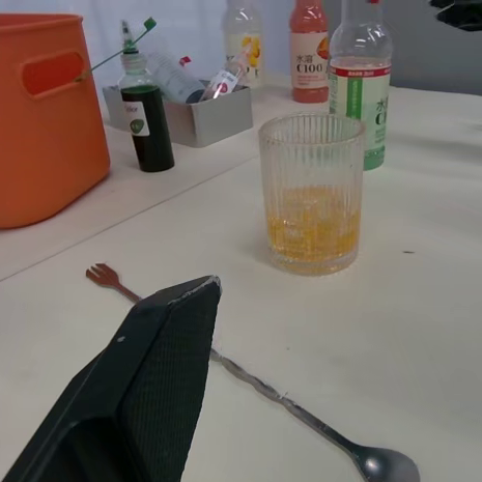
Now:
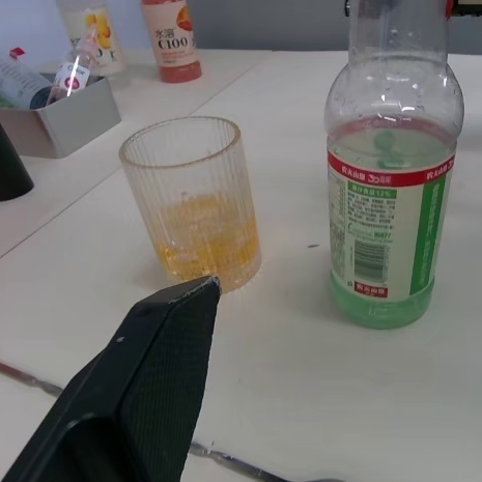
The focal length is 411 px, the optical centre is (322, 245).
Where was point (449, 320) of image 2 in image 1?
out of view
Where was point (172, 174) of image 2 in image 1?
[301, 154]
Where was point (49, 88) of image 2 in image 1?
[203, 90]
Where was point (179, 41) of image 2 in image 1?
[315, 67]
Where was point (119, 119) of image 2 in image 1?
[252, 125]
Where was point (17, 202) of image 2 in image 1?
[159, 175]
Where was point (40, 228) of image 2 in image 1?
[174, 198]
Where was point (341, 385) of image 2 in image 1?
[415, 375]
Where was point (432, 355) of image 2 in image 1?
out of view
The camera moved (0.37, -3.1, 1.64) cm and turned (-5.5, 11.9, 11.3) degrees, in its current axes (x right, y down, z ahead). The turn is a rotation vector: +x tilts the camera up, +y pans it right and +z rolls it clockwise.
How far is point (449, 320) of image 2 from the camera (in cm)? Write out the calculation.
Match in image 1: out of view, so can't triangulate
Depth by eye ≈ 23.7 cm
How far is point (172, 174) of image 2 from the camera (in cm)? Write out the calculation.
Match in image 1: (301, 154)
Lens distortion: small
With the camera's turn undone = (301, 154) rotated by (5.5, -11.9, -11.3) degrees = (189, 122)
Parallax in y = 122 - 174 = -52 px
Pixels from centre = 122 - 245 = -123 px
Depth = (focal length × move down - pixels from centre × move ahead) / parallax = (411 × (-3.1) - (-123) × 1.64) / (-52) = (-1274.1 - (-201.72)) / (-52) = -1072.38 / (-52) = 20.6 cm
